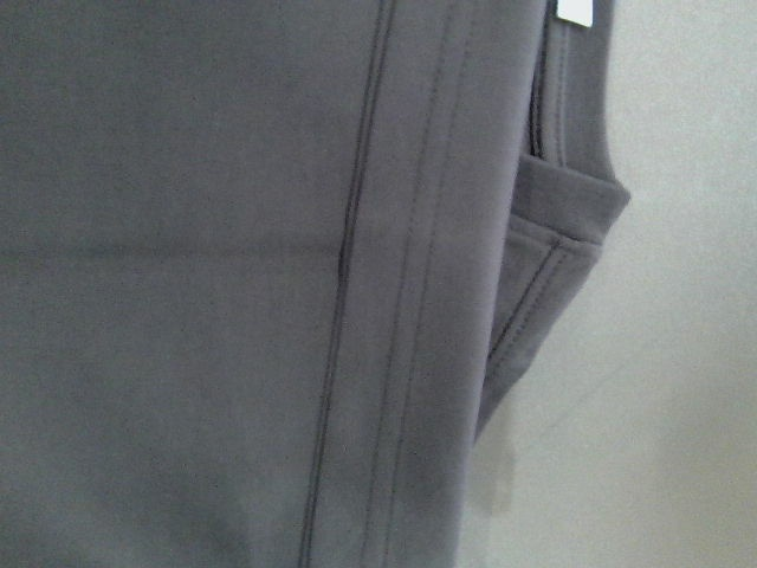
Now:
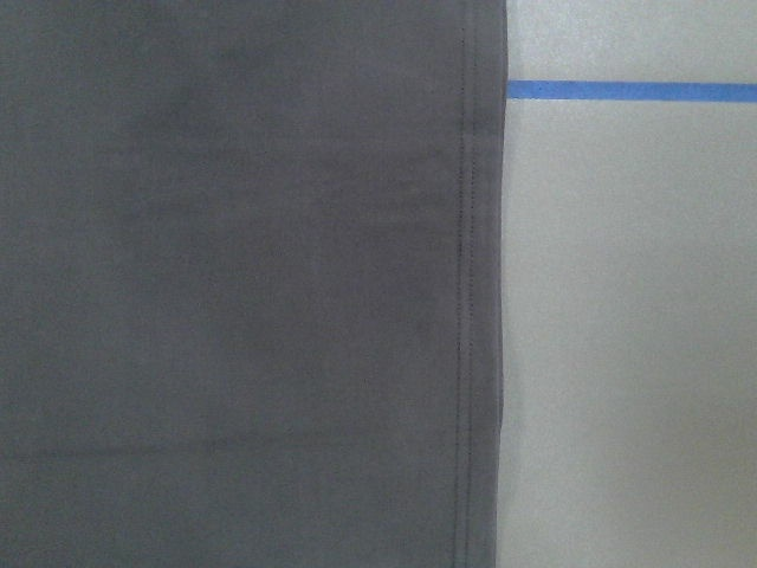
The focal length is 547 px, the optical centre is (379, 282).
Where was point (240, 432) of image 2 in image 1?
[159, 232]
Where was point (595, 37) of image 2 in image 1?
out of view
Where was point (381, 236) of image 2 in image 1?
out of view
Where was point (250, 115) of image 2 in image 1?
out of view
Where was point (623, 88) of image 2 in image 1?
out of view
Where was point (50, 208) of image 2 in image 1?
out of view
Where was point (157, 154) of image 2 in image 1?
out of view
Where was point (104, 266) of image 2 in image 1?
out of view
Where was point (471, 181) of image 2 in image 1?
out of view
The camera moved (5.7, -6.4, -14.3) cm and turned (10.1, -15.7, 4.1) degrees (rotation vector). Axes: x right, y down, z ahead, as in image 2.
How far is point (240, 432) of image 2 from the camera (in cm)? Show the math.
Same point in image 1: (159, 232)
Lens distortion: small
Without the rotation = (159, 232) rotated by (-10.1, 15.7, -4.1) degrees = (320, 339)
Shift in y = 339 - 432 = -93 px
Pixels from centre = 339 - 282 = 57 px
Depth = (focal length × move down - pixels from centre × move ahead) / shift = (547 × (-6.4) - 57 × (-14.3)) / (-93) = (-3500.8 - (-815.1)) / (-93) = -2685.7 / (-93) = 28.9 cm
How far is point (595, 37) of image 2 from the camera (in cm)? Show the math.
Same point in image 1: out of view, so can't triangulate
Estimated depth ≈ 29.3 cm
